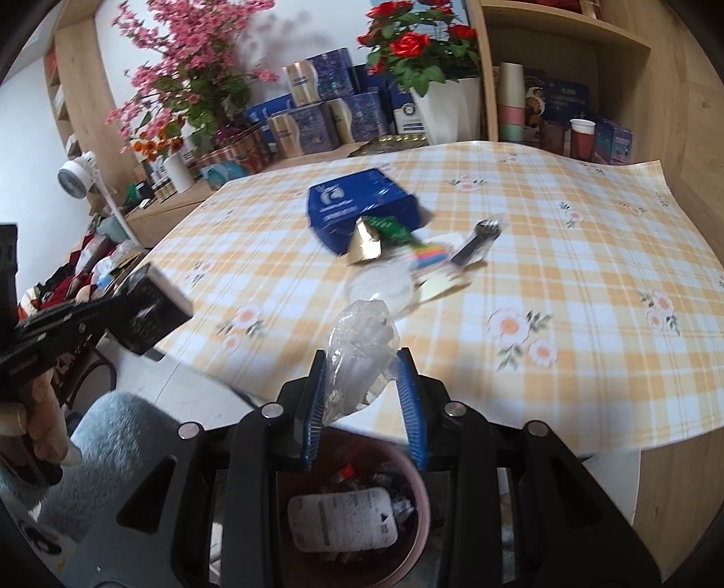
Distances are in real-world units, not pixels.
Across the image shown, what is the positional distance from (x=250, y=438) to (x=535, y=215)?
0.389 m

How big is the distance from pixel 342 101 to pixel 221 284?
0.686 meters

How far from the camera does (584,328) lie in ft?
0.617

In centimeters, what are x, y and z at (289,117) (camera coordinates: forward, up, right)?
(75.5, 55.5, -23.6)

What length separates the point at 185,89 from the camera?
0.724 metres

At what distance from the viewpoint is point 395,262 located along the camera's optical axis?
282 mm

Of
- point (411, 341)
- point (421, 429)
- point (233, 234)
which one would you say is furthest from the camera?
point (233, 234)

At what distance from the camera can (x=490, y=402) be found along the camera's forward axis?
17.3 centimetres

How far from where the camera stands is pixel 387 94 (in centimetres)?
70.2

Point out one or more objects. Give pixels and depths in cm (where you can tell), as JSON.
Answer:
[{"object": "black carton", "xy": [152, 312], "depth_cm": 14.5}, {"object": "crumpled clear plastic wrapper", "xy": [362, 339]}, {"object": "pink bin", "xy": [423, 493], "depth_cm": 24.9}]

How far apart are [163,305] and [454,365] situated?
213mm

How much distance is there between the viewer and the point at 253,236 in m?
0.428

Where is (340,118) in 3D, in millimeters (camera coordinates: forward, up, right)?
(759, 541, -68)

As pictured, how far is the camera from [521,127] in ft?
1.560

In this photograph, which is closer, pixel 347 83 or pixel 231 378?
pixel 231 378

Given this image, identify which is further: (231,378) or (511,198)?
(511,198)

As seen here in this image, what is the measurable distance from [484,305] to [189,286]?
0.401 metres

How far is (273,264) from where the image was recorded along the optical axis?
35.2 centimetres
